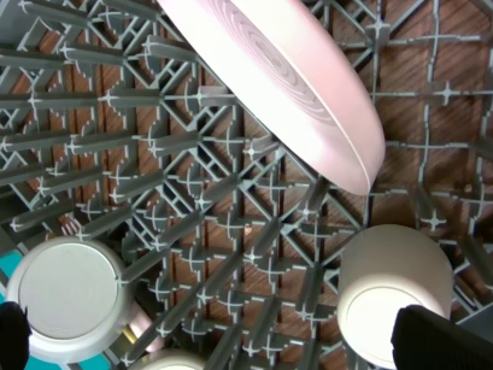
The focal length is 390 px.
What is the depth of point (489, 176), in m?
0.286
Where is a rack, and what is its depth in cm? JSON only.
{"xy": [232, 352], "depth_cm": 36.1}
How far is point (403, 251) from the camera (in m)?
0.253
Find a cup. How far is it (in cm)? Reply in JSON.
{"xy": [394, 292], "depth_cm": 21.8}
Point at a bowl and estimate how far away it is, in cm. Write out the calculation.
Position in the image: (70, 298)
Endpoints: (45, 242), (97, 354)
Apparent size = sqrt((97 - 45)^2 + (354 - 242)^2) = 123 px
Physical size: about 10.7 cm
Distance from the camera = focal length * physical size / apparent size = 390 * 10.7 / 123 = 33.9 cm
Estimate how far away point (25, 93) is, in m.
0.427
